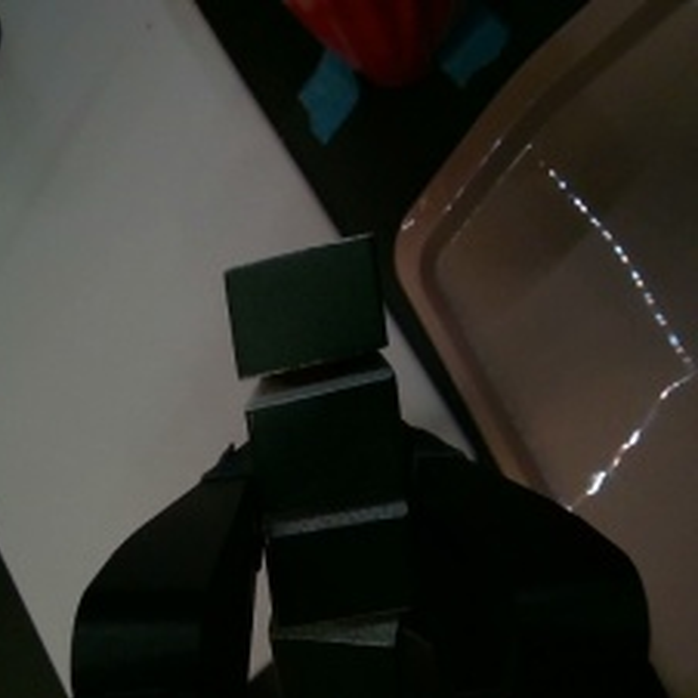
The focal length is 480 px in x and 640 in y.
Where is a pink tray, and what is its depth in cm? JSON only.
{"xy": [569, 282], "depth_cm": 20.6}
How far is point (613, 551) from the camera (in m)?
0.076
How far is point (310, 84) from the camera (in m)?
0.243
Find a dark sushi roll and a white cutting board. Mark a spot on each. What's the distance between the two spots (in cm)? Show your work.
Dark sushi roll: pixel (310, 319), depth ≈ 11.1 cm
White cutting board: pixel (94, 313), depth ≈ 29.6 cm
Gap in the image plane ≈ 13.4 cm
Depth gap = 29.6 - 11.1 = 18.5 cm
Distance = √(gap in the image plane² + depth gap²) = √(13.4² + 18.5²) = 22.8 cm
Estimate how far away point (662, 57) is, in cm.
19.0
